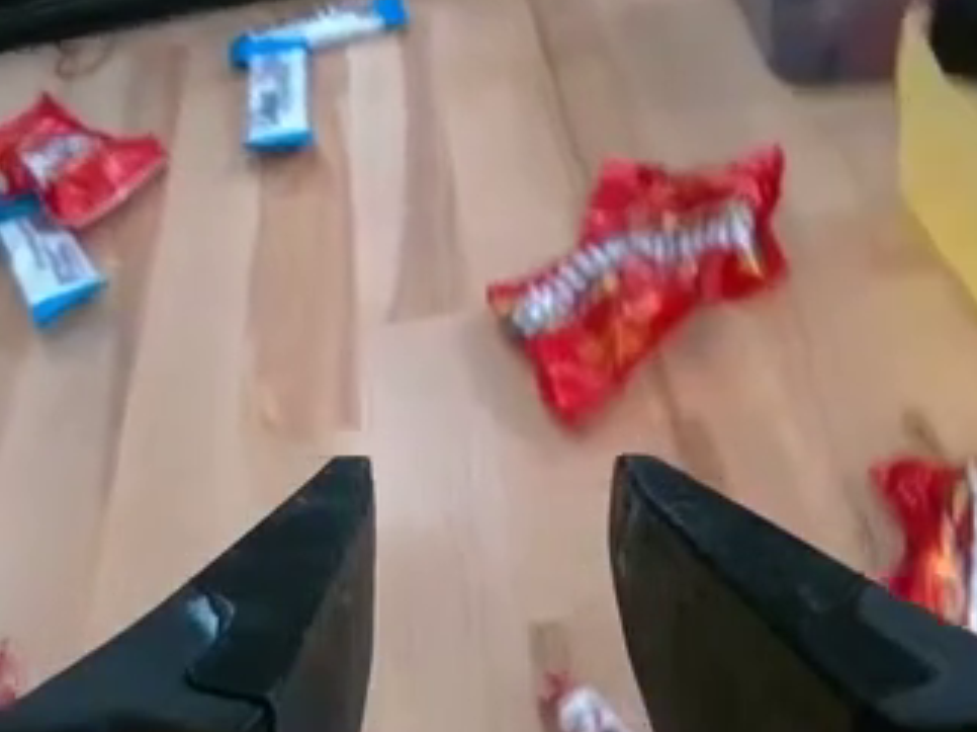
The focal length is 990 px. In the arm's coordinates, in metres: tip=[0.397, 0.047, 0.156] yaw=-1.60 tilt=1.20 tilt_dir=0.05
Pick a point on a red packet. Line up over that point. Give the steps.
Red packet: pixel (675, 253)
Going straight down, the gripper lands: below the image
Gap right in the image ≈ 0.052 m
Gap up in the image ≈ 0.207 m
Image right, in the arm's axes = (cos(yaw), sin(yaw)) = (cos(-1.60), sin(-1.60)) = (-0.029, -1.000)
Image up, in the arm's axes = (-sin(yaw), cos(yaw)) = (1.000, -0.029)
Move = gap right × image right + gap up × image up = 0.052 × (-0.029, -1.000) + 0.207 × (1.000, -0.029) = (0.205, -0.058) m
New position = tip + move = (0.397, 0.047) + (0.205, -0.058) = (0.602, -0.011) m
Length of the move = √(0.205² + (-0.058)²) = 0.213 m
Lined up before the move (within 0.02 m)? 0.213 ≥ 0.02, so no
